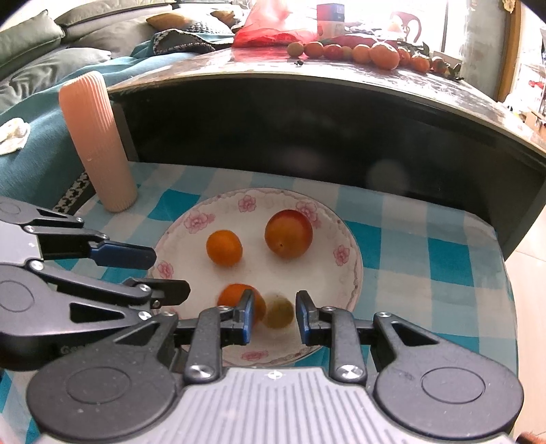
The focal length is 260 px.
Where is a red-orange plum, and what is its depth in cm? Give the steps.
Pixel: (288, 233)
Opposite edges: (271, 251), (306, 217)
Apparent size = sqrt((306 - 271)^2 + (251 - 217)^2) = 49 px
Real size: about 4.3 cm
Distance = focal length * real size / apparent size = 260 * 4.3 / 49 = 22.8 cm
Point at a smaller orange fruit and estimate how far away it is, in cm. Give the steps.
Pixel: (224, 248)
Opposite edges: (224, 230), (224, 267)
Apparent size = 267 - 230 = 37 px
Real size: about 3.3 cm
Distance = focal length * real size / apparent size = 260 * 3.3 / 37 = 23.2 cm
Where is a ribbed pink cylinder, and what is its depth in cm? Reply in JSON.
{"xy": [99, 143], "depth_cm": 22.4}
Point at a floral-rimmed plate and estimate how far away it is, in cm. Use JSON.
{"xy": [351, 260], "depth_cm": 20.3}
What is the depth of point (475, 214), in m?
0.252
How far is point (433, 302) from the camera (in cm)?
19.8
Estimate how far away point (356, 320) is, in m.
0.094
